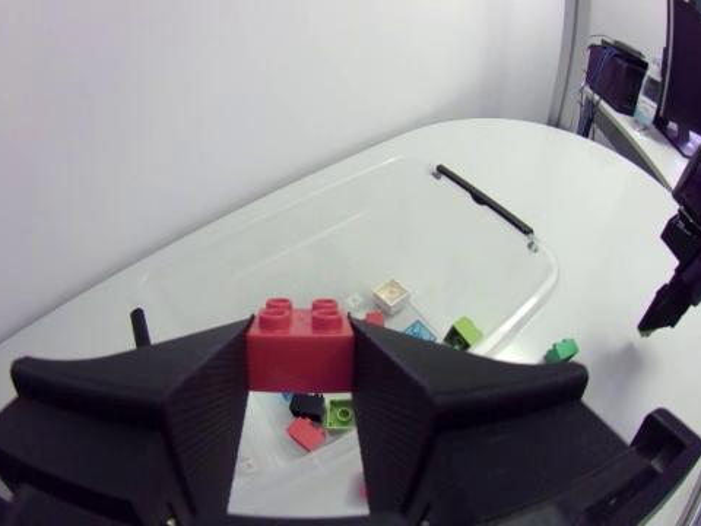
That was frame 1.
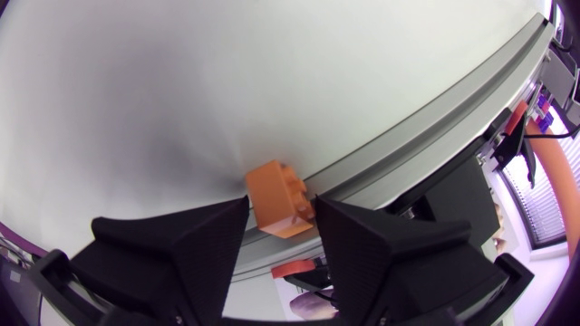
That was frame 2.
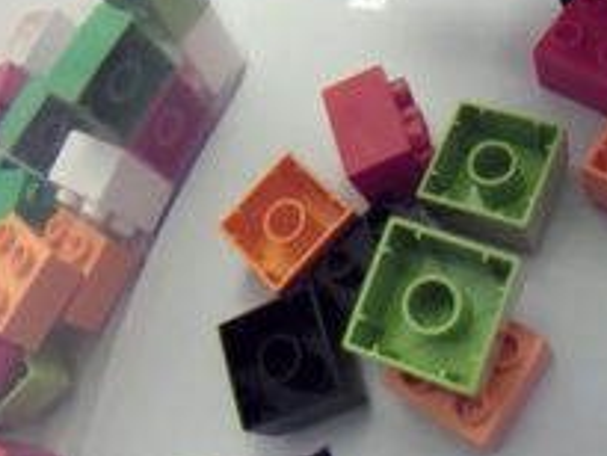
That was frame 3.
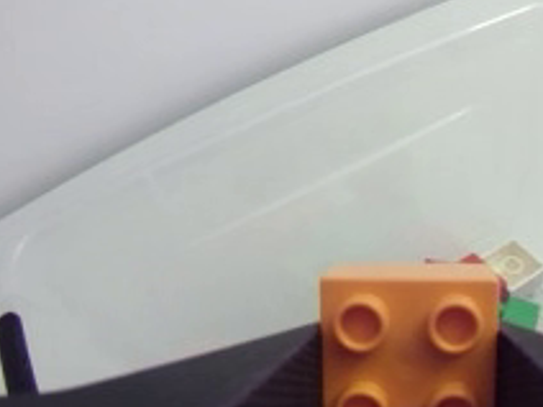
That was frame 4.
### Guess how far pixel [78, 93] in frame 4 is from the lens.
47.2 cm.

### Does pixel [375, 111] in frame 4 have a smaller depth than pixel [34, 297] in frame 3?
Nope.

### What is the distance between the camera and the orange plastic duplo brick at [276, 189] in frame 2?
9.8 cm.

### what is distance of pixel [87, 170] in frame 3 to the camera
20.3 cm.

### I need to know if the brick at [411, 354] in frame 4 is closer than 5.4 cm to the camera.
Nope.

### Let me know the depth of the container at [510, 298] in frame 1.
26.7 cm.

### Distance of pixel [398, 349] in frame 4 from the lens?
9.7 cm.

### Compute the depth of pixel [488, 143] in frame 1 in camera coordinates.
65.1 cm.

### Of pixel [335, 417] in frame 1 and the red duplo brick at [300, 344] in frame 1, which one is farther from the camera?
Pixel [335, 417] in frame 1.

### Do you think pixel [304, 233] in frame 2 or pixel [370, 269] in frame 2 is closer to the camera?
Pixel [370, 269] in frame 2.

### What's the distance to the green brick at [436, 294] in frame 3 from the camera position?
15.1 cm.

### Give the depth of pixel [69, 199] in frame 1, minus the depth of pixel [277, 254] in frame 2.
22.5 cm.

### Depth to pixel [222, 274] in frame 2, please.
7.2 cm.

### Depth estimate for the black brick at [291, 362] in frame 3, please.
18.6 cm.

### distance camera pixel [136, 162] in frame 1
38.6 cm.

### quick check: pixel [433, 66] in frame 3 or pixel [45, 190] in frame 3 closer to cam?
Pixel [45, 190] in frame 3.

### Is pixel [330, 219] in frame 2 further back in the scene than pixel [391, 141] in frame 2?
Nope.

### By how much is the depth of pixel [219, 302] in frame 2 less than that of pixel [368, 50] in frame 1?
44.6 cm.

